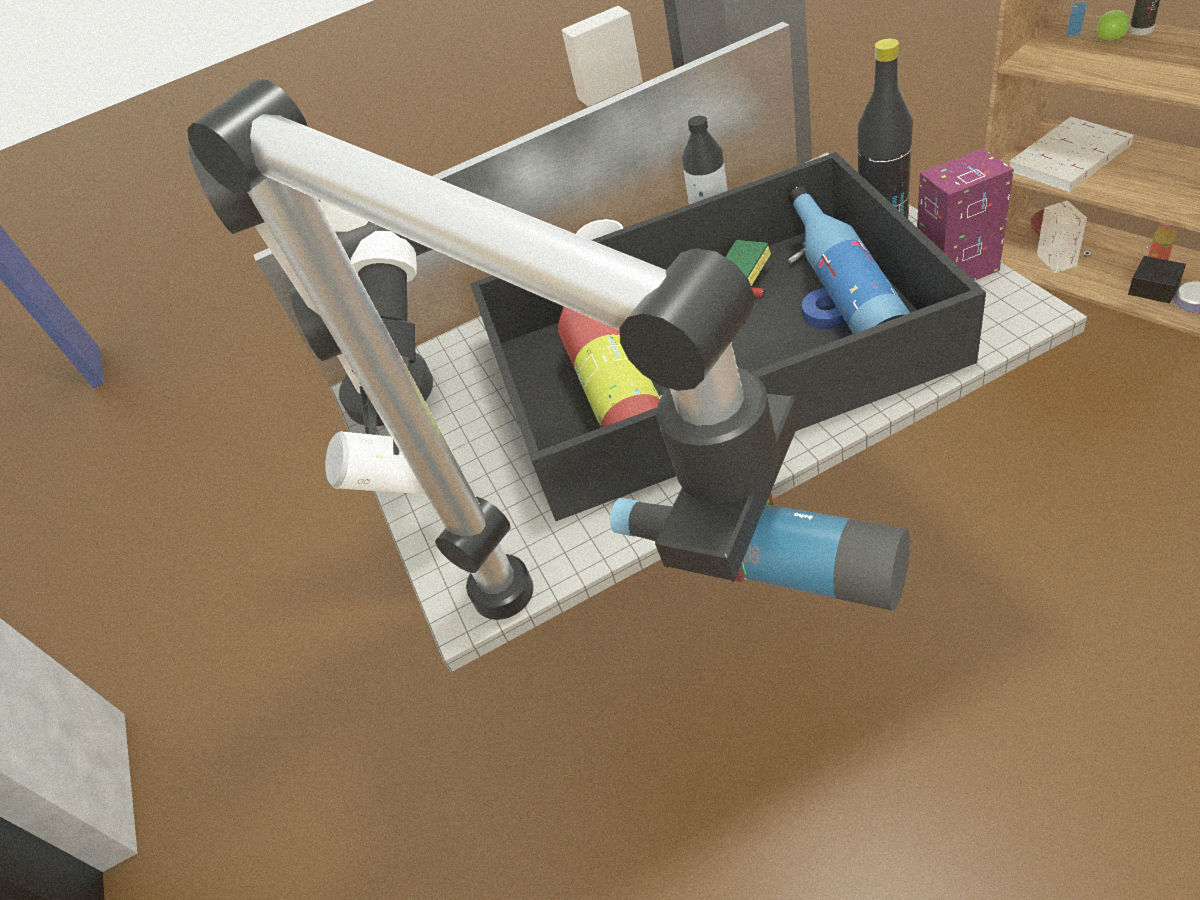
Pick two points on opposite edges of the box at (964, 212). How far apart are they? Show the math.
Real size ≈ 12.1 cm
Endpoints: (918, 206), (1006, 218)
Size in the image = √((1006 − 918)² + (218 − 206)²) = 89 px
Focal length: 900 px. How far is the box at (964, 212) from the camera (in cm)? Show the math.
Depth = focal length × real size ÷ size in the image = 900 × 12.1 ÷ 89 = 122.4 cm
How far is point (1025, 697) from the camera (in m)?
1.678
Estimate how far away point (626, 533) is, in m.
0.749
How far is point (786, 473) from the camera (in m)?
1.150
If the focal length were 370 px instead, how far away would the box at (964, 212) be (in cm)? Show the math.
Depth = focal length × real size ÷ size in the image = 370 × 12.1 ÷ 89 = 50.3 cm
